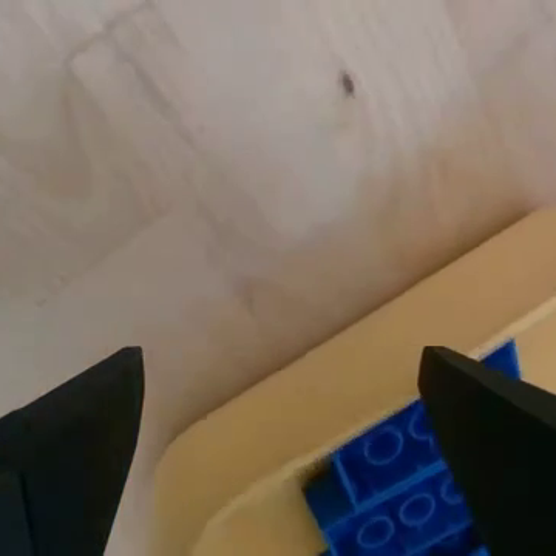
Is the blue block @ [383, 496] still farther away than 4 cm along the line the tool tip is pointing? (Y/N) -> N
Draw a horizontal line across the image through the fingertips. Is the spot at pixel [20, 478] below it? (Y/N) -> Y
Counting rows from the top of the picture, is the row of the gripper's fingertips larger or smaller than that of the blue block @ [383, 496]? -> Smaller
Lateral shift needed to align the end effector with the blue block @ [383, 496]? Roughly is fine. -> 3 cm right
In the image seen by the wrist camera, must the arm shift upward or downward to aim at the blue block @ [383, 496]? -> Down
